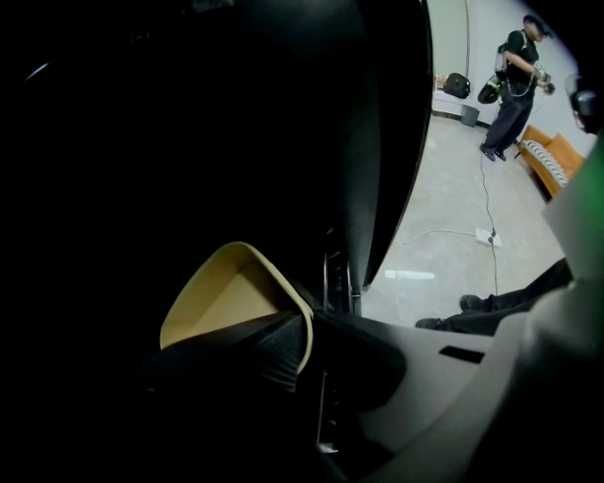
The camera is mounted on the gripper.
Estimate the distance from the camera to point (411,317). No need to be exact.
0.60 m.
I'm wondering how far point (412,291) is from point (415,280). No need to be exact.
Roughly 0.06 m in a straight line.
How far are point (411,317) and point (418,204) from each other? No need to be exact.
It's about 0.76 m.
Point (422,212) — depth? No need to be exact.
I'd estimate 0.82 m.
What is the direct line distance between point (385,314) and point (418,243)? No need to be exact.
About 0.47 m apart.
From this vantage point, how far off is point (415,280)? No need to be exact.
0.67 m or so.
At what distance from the camera does point (412,291) appear? No need to be exact.
Approximately 0.65 m.
